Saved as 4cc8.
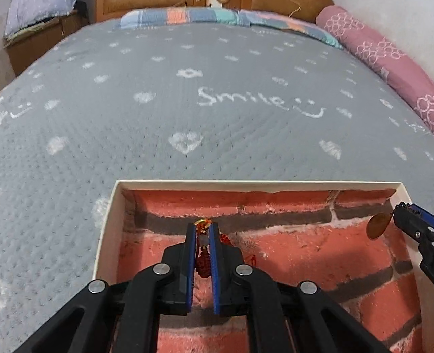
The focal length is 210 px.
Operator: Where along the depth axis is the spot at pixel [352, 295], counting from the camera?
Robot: 13.9 centimeters.
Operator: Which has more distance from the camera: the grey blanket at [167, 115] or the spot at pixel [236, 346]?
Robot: The grey blanket at [167, 115].
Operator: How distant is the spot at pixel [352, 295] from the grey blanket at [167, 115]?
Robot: 31.2 centimeters.
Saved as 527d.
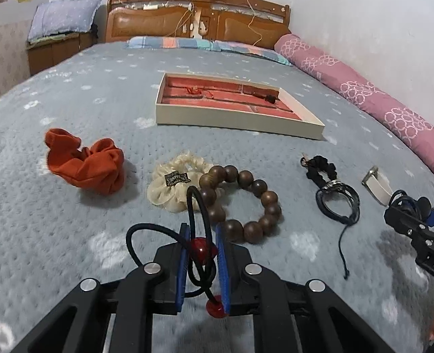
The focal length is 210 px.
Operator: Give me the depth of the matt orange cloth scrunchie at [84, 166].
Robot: 16.4 centimeters.
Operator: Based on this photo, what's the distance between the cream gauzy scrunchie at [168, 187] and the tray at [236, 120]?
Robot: 19.2 centimeters.
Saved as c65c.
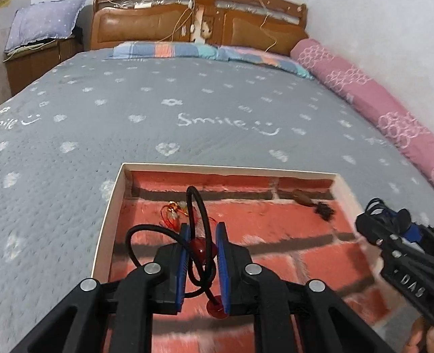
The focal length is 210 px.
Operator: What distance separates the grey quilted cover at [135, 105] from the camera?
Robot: 46.7 centimeters.
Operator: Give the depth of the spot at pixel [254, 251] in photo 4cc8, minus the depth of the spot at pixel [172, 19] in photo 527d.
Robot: -126.5 centimeters.
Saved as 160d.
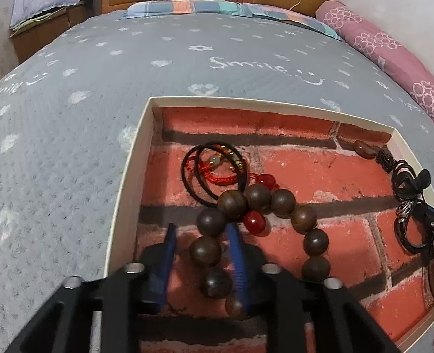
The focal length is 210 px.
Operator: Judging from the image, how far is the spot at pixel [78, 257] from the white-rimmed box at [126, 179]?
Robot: 6.9 centimeters.
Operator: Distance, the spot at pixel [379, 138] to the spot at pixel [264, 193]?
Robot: 22.6 centimeters.
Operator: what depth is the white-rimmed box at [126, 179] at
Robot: 12.1 centimeters.
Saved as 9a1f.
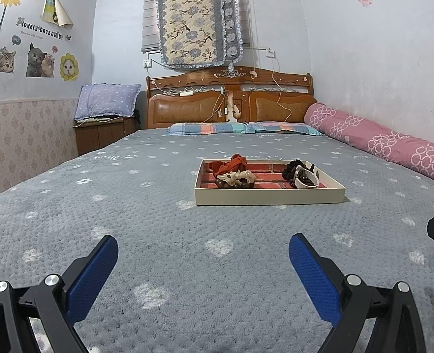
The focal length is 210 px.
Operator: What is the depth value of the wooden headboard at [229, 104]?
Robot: 197.6 centimeters.
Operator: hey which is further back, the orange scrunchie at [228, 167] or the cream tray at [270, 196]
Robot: The orange scrunchie.
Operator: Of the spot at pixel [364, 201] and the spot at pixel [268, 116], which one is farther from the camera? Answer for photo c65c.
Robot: The spot at pixel [268, 116].
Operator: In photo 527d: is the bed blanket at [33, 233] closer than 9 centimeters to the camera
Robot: No.
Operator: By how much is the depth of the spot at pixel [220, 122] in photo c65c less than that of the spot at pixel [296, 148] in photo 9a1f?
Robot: 60.4 centimeters.
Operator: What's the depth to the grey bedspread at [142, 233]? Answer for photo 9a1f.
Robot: 30.5 centimeters.
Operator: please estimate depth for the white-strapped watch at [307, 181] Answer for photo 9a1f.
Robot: 49.2 centimeters.
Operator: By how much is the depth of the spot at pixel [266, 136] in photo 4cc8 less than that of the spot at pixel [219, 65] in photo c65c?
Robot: 68.9 centimeters.
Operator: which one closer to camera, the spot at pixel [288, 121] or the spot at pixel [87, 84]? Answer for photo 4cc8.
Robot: The spot at pixel [288, 121].
